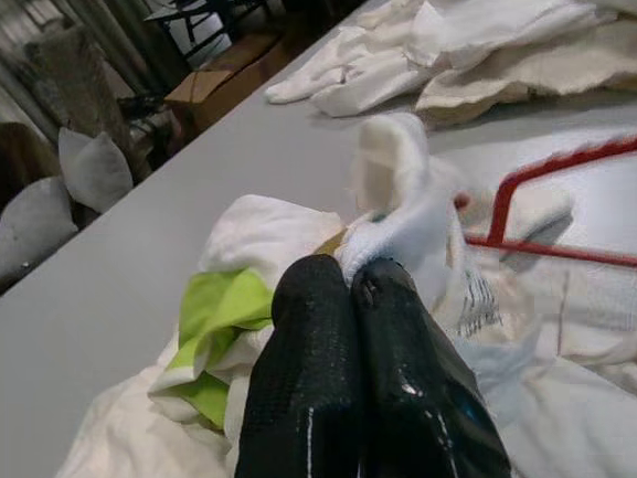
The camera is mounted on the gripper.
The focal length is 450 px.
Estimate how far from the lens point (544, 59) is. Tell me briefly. The camera is 16.9 inches from point (544, 59).
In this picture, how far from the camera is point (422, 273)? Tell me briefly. The depth is 4.5 inches.
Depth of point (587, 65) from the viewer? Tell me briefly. Looks like 15.9 inches.
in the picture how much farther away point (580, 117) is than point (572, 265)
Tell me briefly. Point (580, 117) sits 3.9 inches further back.
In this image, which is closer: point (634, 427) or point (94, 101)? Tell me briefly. Point (634, 427) is closer to the camera.
